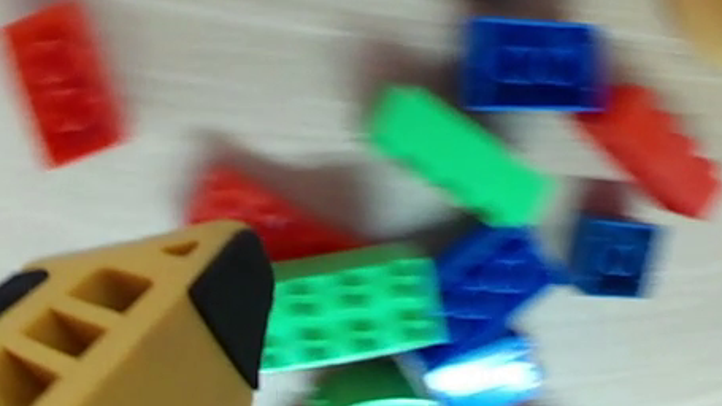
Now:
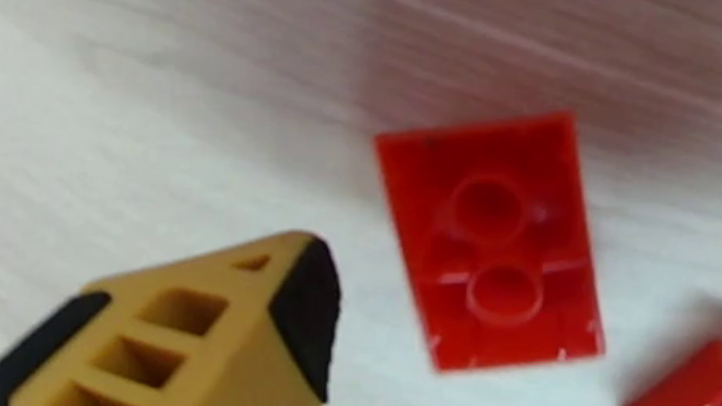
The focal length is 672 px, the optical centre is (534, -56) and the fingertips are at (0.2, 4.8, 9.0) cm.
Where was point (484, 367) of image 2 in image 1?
[68, 161]
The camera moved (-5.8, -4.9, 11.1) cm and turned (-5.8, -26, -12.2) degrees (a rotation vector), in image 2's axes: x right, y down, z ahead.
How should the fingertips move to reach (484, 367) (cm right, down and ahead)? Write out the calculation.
In image 1: (68, 161)
Lens distortion: too large to triangulate
Depth by eye ≈ 10.0 cm
Right of the camera ≈ -0.9 cm
Down from the camera ≈ 7.5 cm
From the fingertips = (right, down, depth) - fingertips = (-0.9, 7.5, 10.0) - (0.2, 4.8, 9.0) = (-1.1, 2.7, 1.0) cm
Between the fingers? no
